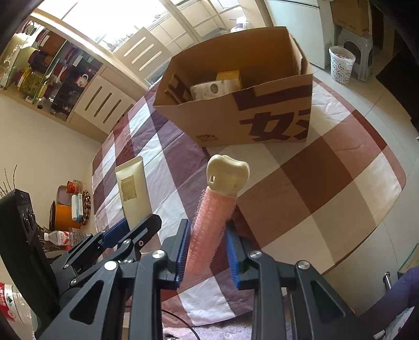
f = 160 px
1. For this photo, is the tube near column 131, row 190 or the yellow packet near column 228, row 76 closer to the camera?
tube
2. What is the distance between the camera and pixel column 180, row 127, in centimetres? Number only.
27.6
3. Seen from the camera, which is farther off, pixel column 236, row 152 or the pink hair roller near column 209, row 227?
pixel column 236, row 152
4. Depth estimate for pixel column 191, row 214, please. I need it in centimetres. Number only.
32.8
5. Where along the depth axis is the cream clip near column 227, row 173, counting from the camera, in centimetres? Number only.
10.0
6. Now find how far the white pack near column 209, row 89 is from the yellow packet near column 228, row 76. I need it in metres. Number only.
0.056
